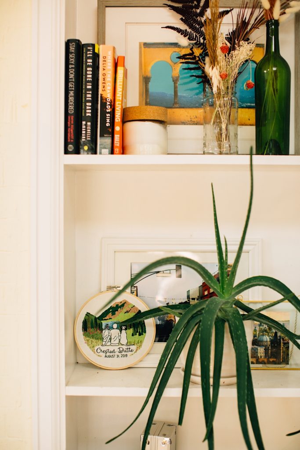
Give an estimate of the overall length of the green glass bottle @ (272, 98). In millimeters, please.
approximately 282mm
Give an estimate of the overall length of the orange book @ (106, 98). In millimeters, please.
approximately 224mm
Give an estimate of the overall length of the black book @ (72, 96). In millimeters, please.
approximately 232mm
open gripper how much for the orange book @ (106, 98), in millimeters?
approximately 32mm
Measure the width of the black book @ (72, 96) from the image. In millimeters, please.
approximately 29mm
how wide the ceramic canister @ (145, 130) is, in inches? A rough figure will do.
approximately 4in
